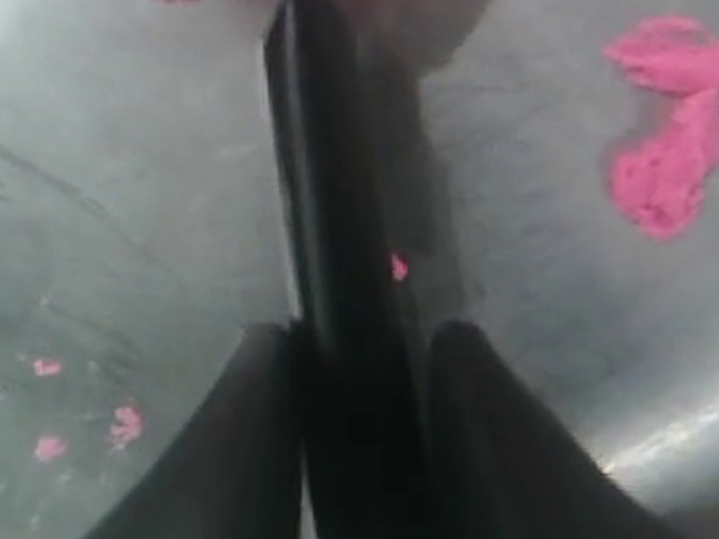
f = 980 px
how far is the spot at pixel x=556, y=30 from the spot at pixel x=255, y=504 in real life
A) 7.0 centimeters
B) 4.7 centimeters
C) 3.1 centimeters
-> A
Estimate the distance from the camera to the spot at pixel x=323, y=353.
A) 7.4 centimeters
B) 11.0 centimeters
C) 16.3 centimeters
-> B
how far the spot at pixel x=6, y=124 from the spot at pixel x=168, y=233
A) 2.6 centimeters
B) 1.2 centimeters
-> A
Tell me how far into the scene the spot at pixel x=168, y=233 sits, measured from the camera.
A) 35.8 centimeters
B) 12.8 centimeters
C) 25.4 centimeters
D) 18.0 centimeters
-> B
